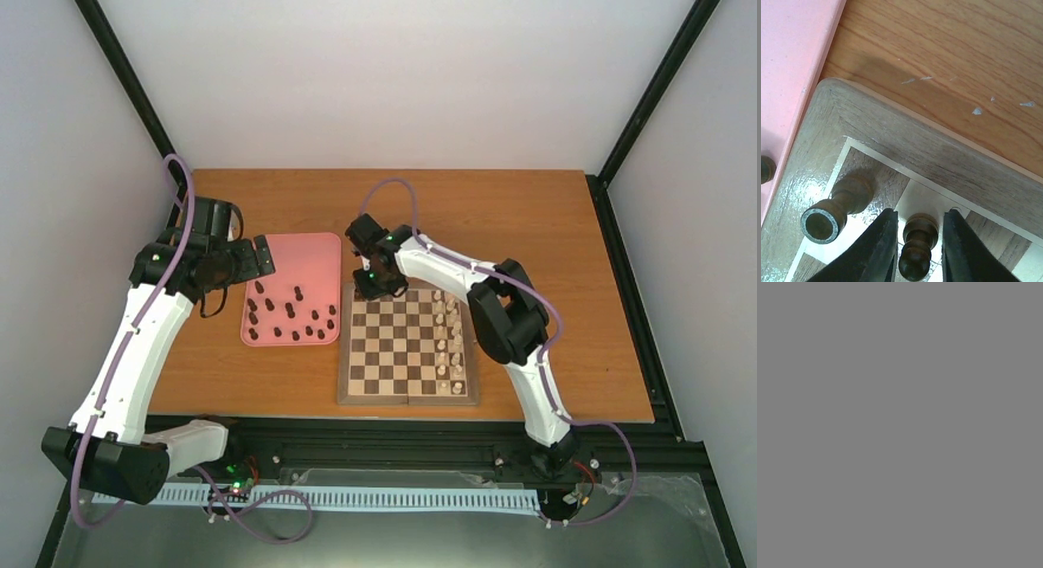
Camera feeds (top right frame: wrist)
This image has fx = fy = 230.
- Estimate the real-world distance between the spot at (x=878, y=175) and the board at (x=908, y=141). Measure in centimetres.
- Approx. 2.1 cm
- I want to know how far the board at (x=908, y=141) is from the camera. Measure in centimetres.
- Approx. 9.8 cm
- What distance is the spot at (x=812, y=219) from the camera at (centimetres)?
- Approx. 7.8 cm
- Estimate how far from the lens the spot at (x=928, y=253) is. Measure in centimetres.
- Approx. 8.1 cm
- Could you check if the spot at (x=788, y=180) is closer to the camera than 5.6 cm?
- No
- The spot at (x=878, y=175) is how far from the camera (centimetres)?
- Approx. 10.3 cm
